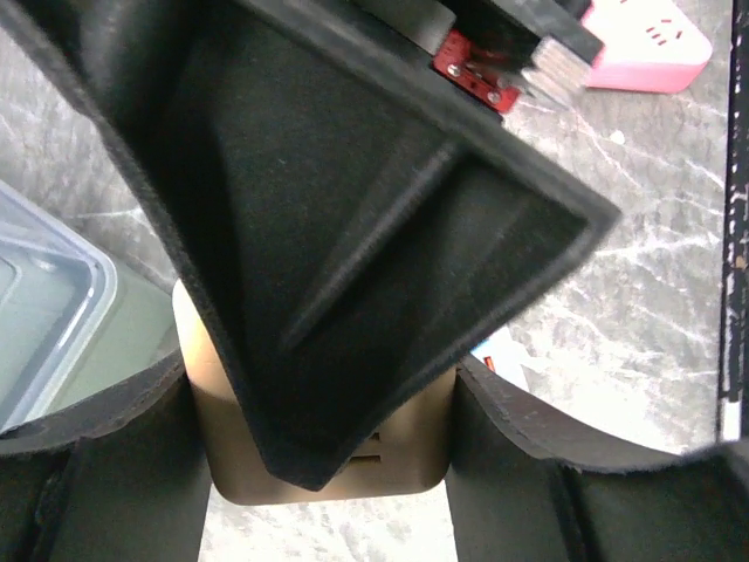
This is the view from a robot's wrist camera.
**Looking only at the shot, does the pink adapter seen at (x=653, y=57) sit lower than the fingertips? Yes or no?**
no

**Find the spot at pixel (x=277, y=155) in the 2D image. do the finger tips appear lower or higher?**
lower

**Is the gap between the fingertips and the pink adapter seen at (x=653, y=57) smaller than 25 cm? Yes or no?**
no

